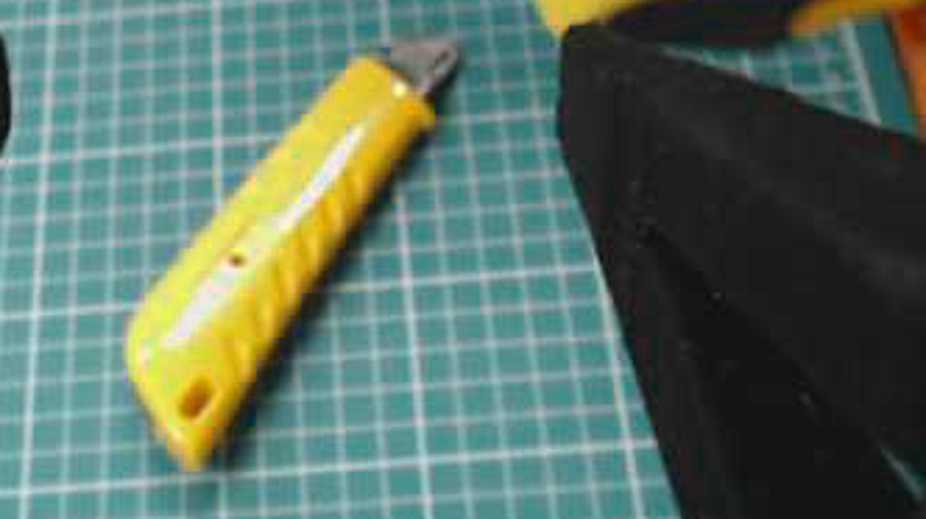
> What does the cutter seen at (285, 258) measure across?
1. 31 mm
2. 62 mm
1
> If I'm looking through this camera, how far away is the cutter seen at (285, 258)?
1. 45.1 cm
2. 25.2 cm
1
